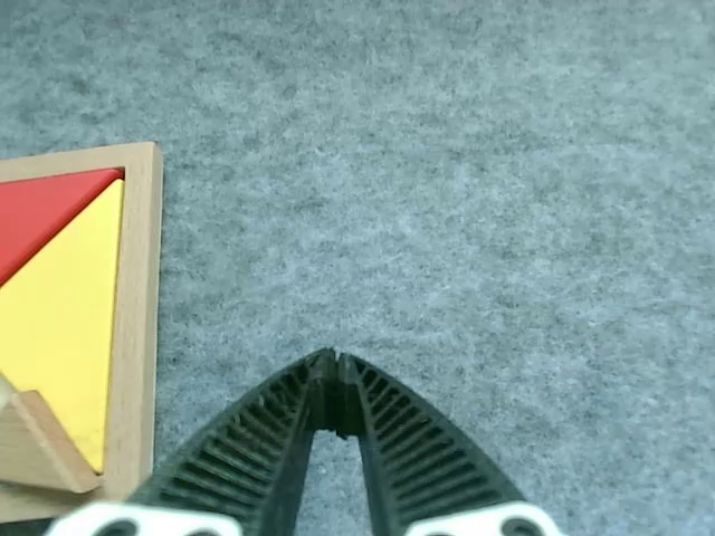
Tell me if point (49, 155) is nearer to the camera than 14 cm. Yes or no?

No

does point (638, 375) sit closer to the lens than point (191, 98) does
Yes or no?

Yes

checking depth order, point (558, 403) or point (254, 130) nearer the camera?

Point (558, 403)

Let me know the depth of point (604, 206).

17.0 cm

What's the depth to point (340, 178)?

17.9 cm

